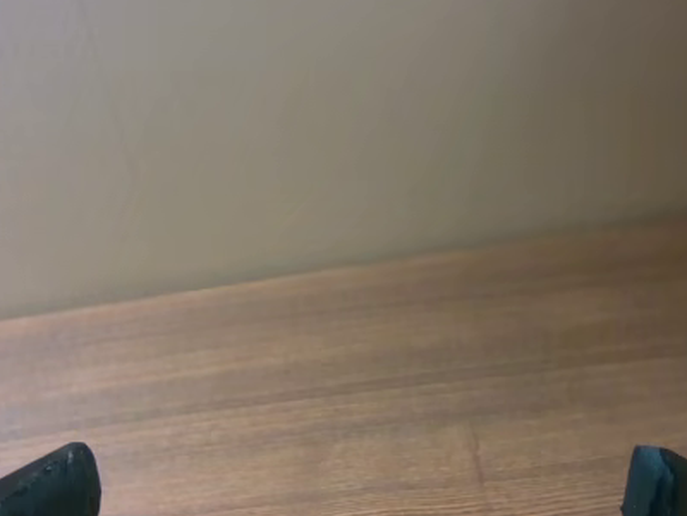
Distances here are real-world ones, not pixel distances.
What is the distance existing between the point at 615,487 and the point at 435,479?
0.333 ft

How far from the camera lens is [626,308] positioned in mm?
461

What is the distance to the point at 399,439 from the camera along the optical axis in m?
0.368

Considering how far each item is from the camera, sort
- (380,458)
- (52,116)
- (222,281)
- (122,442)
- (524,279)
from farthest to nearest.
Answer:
(222,281) → (52,116) → (524,279) → (122,442) → (380,458)

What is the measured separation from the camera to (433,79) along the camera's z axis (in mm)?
572

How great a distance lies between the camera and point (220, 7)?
1.788 feet

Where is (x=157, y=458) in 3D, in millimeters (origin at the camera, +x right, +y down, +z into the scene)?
(-130, 140, 394)

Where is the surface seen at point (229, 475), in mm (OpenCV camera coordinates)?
(-74, 142, 364)

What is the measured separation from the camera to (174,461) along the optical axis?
1.268 feet

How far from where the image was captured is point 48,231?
0.635 metres

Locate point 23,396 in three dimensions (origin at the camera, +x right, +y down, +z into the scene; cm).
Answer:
(-28.2, 12.2, 50.1)

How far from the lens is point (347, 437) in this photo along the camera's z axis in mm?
377

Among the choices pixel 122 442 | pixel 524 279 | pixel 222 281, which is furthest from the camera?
pixel 222 281

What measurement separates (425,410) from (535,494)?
0.100m

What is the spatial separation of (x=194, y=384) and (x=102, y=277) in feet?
0.841

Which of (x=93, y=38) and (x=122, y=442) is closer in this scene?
(x=122, y=442)

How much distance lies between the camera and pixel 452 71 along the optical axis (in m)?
0.569

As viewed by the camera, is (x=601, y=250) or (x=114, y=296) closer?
(x=601, y=250)

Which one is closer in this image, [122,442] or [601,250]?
[122,442]

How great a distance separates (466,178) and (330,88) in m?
0.176

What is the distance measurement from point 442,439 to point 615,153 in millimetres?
412

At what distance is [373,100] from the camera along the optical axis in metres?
0.580

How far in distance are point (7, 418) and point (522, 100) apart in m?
0.566
